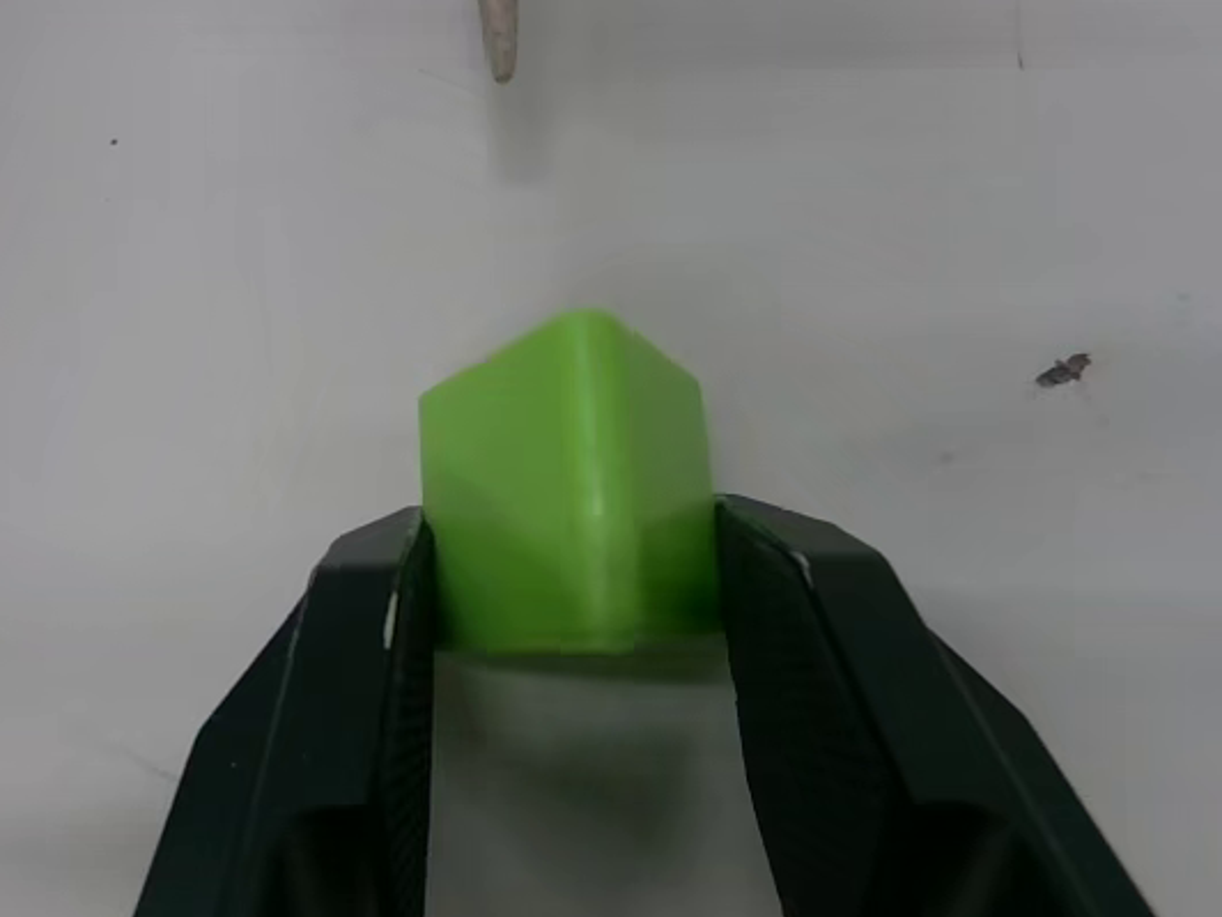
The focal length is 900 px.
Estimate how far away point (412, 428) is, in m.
0.106
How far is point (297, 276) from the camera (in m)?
0.113
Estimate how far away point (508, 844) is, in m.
0.088
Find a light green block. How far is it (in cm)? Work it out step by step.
Location: (570, 486)
Edges: (551, 320), (583, 654)
Span in the image = √((583 − 551)² + (654 − 320)²) = 336 px
Actual span ≈ 3.0 cm
Distance = focal length × actual span / span in the image = 900 × 3.0 / 336 = 8.0 cm
